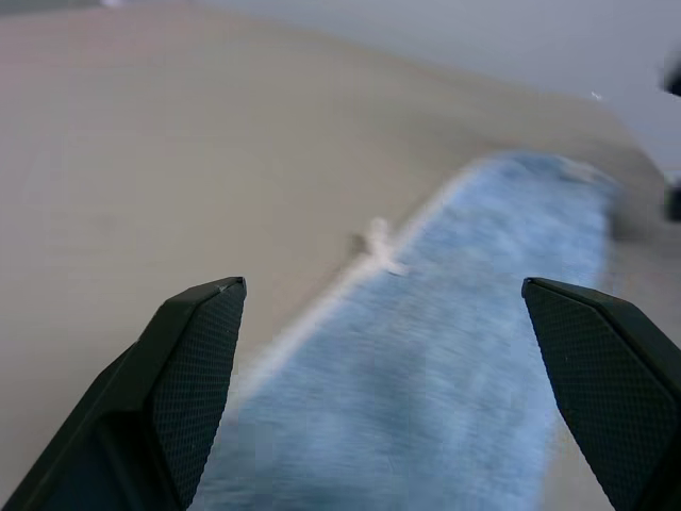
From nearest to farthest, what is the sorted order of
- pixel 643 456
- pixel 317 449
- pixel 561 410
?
pixel 643 456, pixel 561 410, pixel 317 449

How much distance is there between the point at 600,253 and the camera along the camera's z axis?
26.3 centimetres

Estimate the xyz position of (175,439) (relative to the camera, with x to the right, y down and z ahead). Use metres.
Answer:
(-0.026, 0.028, 0.065)

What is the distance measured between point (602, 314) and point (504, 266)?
16.3 centimetres

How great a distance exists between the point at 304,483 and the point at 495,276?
14.6cm

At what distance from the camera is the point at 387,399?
14.9 cm

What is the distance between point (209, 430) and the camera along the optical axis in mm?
79

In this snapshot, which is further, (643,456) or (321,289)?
(321,289)

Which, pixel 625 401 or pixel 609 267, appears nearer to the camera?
pixel 625 401

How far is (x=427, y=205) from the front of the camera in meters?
0.26

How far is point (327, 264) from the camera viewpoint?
0.651 ft

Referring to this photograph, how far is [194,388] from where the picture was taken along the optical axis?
0.235ft

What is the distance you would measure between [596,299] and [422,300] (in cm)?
11.7

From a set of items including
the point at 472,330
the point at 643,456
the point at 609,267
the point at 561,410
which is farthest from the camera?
the point at 609,267

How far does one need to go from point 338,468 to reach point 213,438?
6.0cm

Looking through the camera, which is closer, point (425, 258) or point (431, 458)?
point (431, 458)

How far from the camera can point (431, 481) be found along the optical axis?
5.08 inches

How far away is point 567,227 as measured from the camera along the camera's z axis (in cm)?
27.8

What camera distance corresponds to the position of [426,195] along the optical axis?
0.27 m

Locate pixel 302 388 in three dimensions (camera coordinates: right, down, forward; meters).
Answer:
(-0.013, 0.046, 0.147)

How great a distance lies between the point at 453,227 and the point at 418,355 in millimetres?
109

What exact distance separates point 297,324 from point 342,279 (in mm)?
39

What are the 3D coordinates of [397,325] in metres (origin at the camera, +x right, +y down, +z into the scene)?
(0.024, 0.029, 0.179)
